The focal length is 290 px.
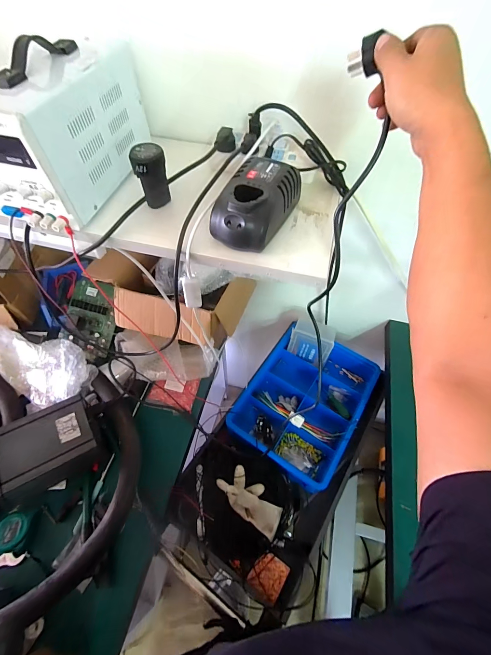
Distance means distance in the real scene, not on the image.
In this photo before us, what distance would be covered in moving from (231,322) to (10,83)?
1.728ft

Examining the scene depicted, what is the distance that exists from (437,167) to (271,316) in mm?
770

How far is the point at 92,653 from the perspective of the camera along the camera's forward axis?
499 mm

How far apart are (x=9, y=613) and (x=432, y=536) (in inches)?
22.73

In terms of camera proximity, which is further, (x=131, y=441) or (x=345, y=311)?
(x=345, y=311)

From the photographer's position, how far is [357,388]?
94.8 cm

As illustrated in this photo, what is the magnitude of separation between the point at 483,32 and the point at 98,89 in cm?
134.7

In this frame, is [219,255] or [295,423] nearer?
[219,255]

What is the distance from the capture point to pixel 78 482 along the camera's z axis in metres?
0.641

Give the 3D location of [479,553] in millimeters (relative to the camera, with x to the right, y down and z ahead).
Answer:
(138, 133, 174)

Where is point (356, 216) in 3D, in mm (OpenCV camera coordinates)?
(248, -248, 657)

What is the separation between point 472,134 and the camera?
242 mm

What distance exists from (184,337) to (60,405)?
0.979 feet

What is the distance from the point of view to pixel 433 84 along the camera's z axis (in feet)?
0.830

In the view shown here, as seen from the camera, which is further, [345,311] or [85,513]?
[345,311]

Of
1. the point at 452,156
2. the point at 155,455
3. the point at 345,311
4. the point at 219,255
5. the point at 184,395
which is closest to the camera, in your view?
the point at 452,156

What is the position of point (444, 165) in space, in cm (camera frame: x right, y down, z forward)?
(17.1, -13.9, 25.3)

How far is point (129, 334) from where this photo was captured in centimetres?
76.7

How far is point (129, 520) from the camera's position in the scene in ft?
1.914

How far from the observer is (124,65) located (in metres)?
0.440

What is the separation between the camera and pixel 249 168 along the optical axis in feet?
1.384

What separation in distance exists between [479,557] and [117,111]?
63.8 centimetres

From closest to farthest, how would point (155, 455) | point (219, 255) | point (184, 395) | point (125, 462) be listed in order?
point (219, 255)
point (125, 462)
point (155, 455)
point (184, 395)
